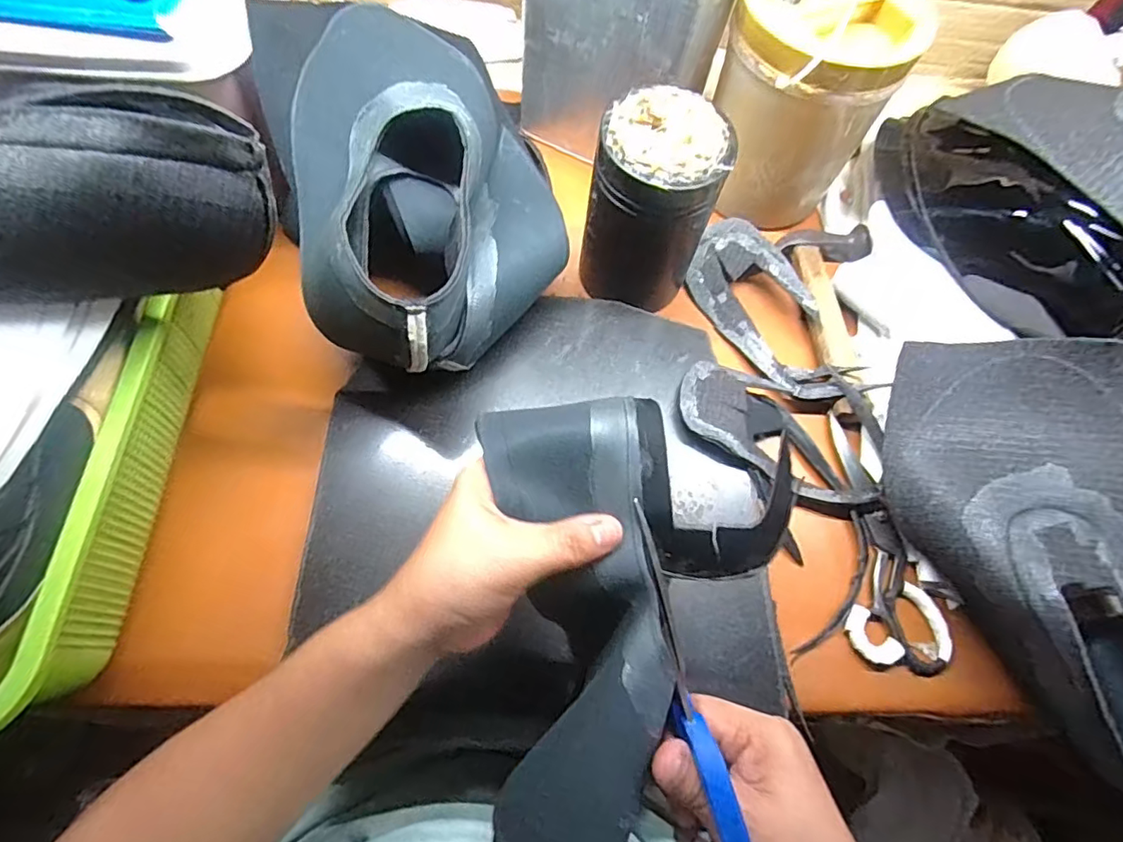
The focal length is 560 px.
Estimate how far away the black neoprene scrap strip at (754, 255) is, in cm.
47.8
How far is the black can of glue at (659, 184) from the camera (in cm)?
42.7
